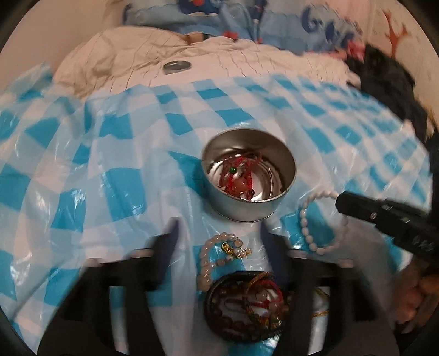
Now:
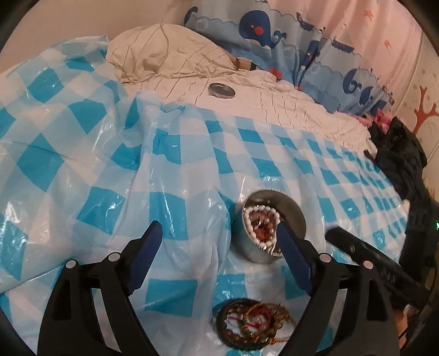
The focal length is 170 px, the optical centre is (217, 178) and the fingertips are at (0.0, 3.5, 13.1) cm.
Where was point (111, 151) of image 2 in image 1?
[72, 154]
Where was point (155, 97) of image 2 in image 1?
[103, 93]
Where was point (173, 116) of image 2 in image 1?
[118, 99]
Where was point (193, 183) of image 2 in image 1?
[143, 150]
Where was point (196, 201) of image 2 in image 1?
[148, 166]
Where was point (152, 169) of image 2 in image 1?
[100, 151]
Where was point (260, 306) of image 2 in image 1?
[263, 278]
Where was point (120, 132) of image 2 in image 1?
[81, 136]
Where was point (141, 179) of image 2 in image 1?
[92, 165]
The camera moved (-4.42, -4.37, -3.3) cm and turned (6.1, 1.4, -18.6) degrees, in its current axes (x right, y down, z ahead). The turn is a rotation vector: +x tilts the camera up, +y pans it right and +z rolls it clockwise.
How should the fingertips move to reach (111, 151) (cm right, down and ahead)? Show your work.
In image 1: (72, 154)
Lens distortion: too large to triangulate
Depth ≈ 21.4 cm
Right of the camera ≈ -15.8 cm
Down from the camera ≈ -4.1 cm
Offset = (right, down, depth) − fingertips = (-15.8, -4.1, 21.4) − (0.0, 3.5, 13.1) = (-15.8, -7.6, 8.3) cm
Is that point where the fingertips would close? no
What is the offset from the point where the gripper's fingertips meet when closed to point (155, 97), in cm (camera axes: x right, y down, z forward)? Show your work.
In image 1: (103, 93)
Lens distortion: too large to triangulate
Depth ≈ 27.9 cm
Right of the camera ≈ -11.9 cm
Down from the camera ≈ -15.3 cm
Offset = (right, down, depth) − fingertips = (-11.9, -15.3, 27.9) − (0.0, 3.5, 13.1) = (-11.9, -18.8, 14.8) cm
Is that point where the fingertips would close? no
